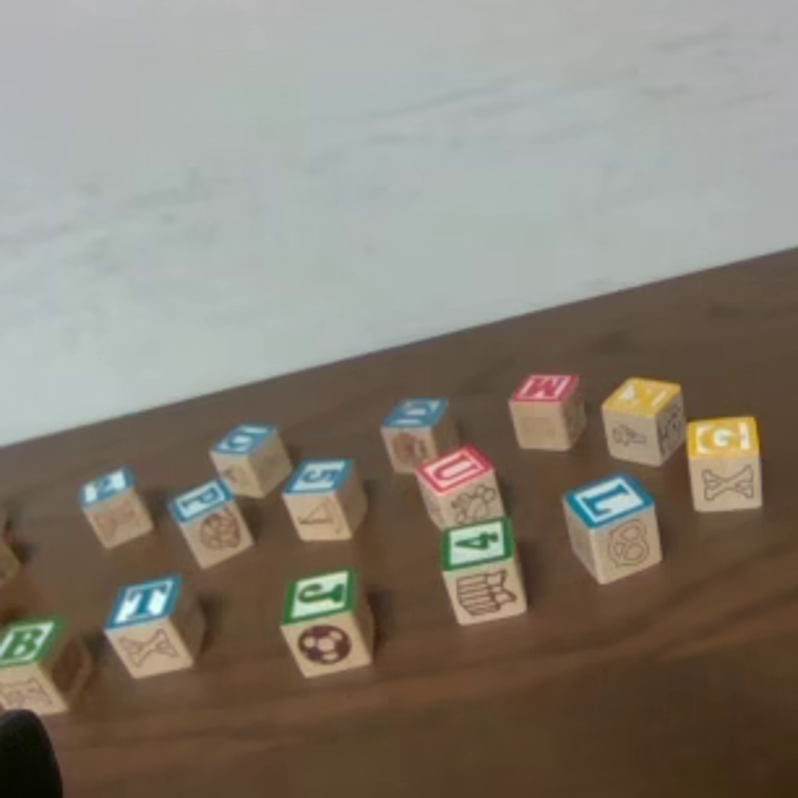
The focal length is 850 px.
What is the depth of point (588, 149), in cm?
54.5
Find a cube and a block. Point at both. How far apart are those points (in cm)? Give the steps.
Cube: pixel (481, 548), depth: about 34.8 cm
Block: pixel (608, 507), depth: about 35.1 cm
Offset in the image plane: about 5.6 cm
Depth offset = 35.1 - 34.8 = 0.3 cm
Distance = sqrt(offset in the image plane^2 + depth offset^2) = sqrt(5.6^2 + 0.3^2) = 5.6 cm
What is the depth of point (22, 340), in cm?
59.5
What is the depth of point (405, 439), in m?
0.448
